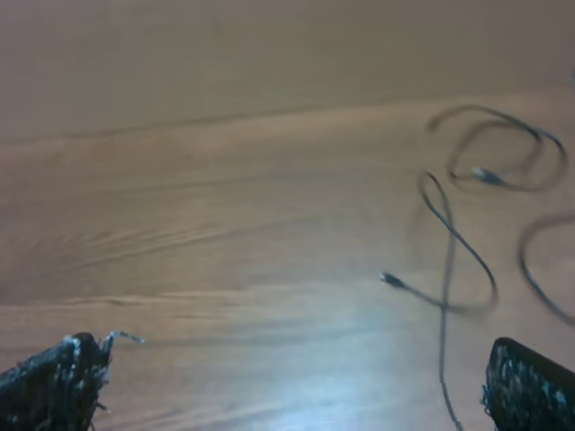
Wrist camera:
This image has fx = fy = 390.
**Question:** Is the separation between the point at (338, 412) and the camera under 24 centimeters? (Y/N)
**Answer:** N

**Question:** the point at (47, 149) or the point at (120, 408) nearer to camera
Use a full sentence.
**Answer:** Comparing the point at (47, 149) and the point at (120, 408), the smaller distance from the camera belongs to the point at (120, 408).

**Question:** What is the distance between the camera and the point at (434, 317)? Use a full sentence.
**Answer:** From the look of it, the point at (434, 317) is 52.9 centimeters from the camera.

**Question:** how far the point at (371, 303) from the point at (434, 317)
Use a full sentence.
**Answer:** The point at (434, 317) lies at a distance from the point at (371, 303) of about 8.6 centimeters.

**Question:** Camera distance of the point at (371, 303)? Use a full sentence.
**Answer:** From where the picture was taken, the point at (371, 303) is about 55.3 centimeters away.

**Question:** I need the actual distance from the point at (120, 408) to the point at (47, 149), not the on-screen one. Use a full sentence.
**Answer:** Measured point to point, the point at (120, 408) and the point at (47, 149) are 58.1 centimeters apart.

